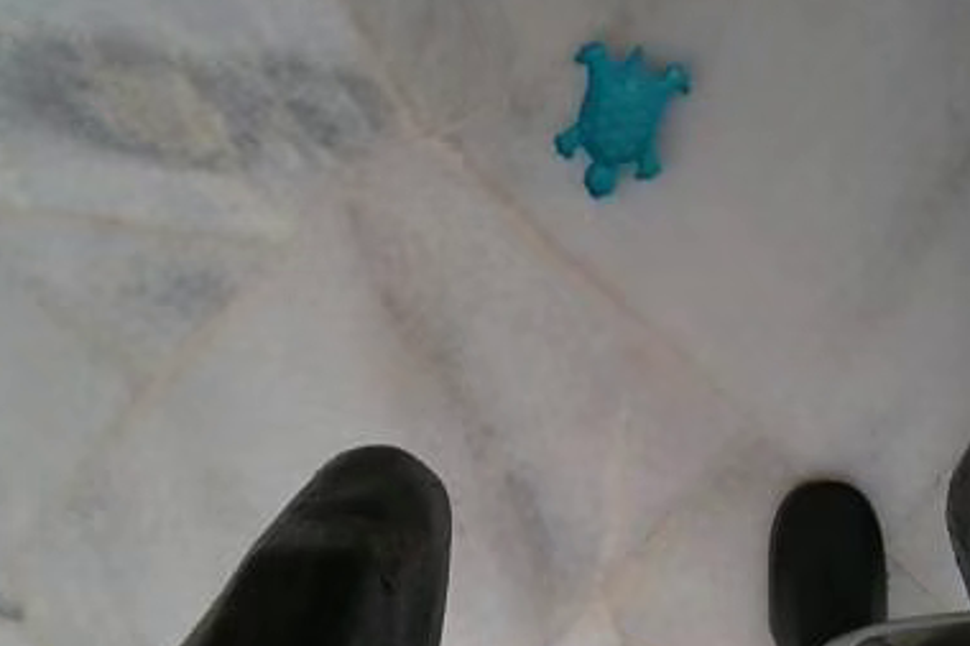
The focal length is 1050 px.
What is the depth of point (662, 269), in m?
0.64
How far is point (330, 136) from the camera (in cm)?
66.0
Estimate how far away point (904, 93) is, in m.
0.63
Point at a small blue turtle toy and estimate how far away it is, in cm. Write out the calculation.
Position in the image: (619, 116)
Endpoints: (602, 197), (639, 46)
Size in pixels = sqrt((639 - 602)^2 + (197 - 46)^2) = 155 px
Actual size ≈ 9.3 cm
Distance = focal length * actual size / size in pixels = 1050 * 9.3 / 155 = 63.0 cm
